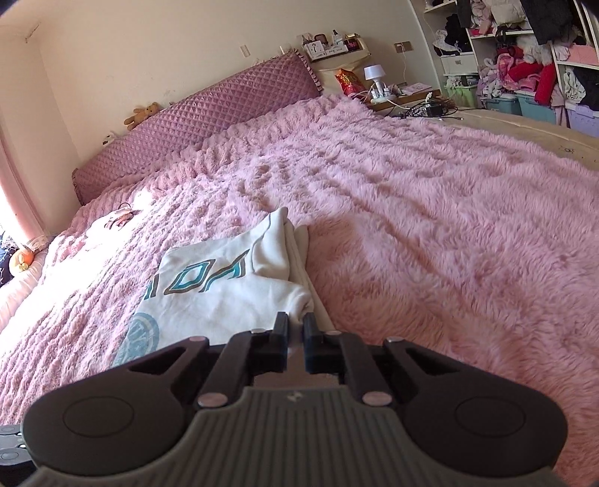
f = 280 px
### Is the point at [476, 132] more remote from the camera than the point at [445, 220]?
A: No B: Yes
B

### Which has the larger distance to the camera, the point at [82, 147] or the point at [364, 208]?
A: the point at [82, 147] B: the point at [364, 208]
A

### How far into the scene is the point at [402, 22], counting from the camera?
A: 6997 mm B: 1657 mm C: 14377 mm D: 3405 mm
B

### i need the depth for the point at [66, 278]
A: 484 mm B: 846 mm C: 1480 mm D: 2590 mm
B

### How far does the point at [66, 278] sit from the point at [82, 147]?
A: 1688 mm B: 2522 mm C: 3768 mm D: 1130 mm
A

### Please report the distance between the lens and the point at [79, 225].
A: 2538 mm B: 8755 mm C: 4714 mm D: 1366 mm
D

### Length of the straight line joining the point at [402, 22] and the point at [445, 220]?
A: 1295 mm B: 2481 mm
B

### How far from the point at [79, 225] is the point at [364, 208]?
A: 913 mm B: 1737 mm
B

